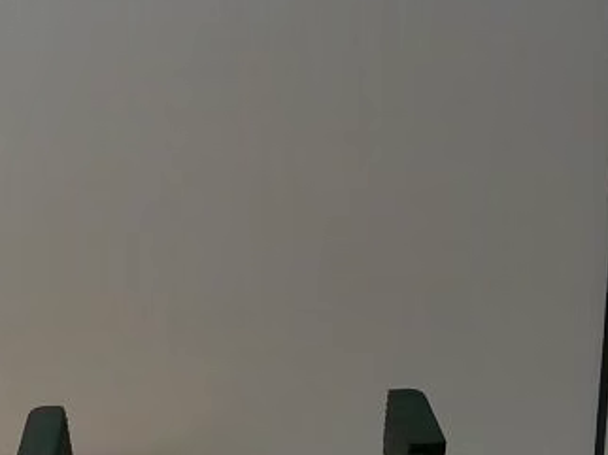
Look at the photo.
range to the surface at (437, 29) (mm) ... 291
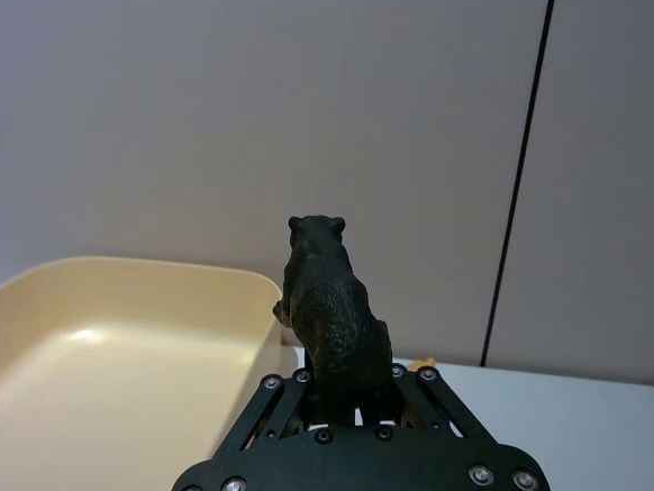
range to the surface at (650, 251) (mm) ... 353
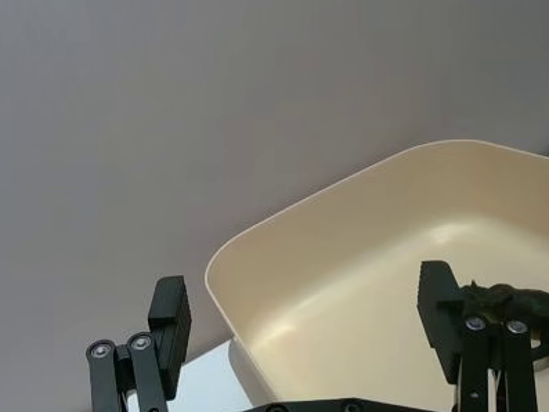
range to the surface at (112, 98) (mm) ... 336
